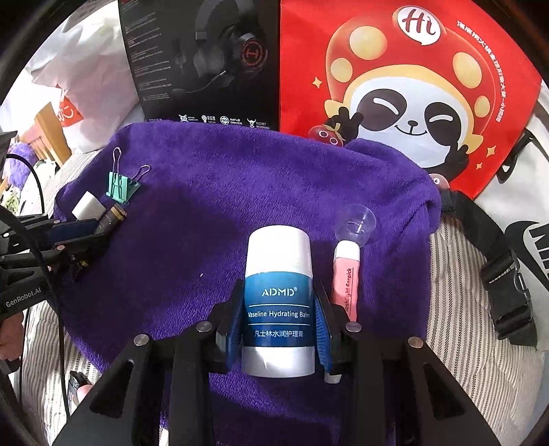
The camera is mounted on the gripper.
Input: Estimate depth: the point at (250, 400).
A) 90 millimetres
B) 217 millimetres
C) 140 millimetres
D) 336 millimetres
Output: A)
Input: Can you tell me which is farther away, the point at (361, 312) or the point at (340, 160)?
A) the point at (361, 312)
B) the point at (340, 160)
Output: B)
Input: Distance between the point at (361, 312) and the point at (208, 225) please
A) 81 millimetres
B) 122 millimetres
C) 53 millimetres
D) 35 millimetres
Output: B)
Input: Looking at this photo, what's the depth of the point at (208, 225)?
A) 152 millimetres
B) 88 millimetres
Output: A)
